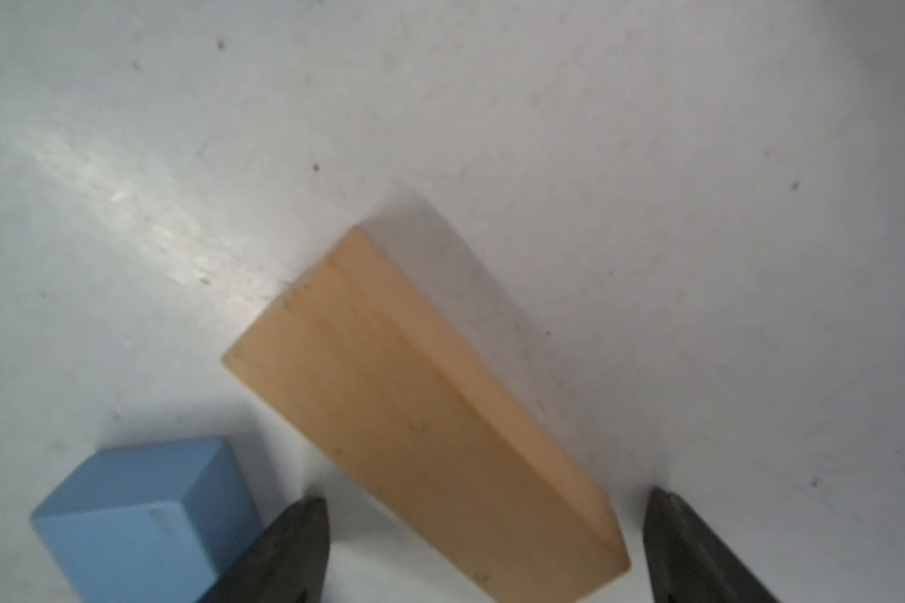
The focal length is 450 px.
How far sideways must you move the gripper to be aligned with the plain tan block at (522, 487)? (in cm) Answer in a sentence.

It's 0.5 cm to the right.

Up or down, going by the wrist camera, to point the end effector at the plain tan block at (522, 487)? Tell me briefly.

Looks like up.

In this wrist-cam shot, is the light blue block at (147, 523) on the left or the right side of the fingers? Answer in a sentence.

It's left for the light blue block at (147, 523).

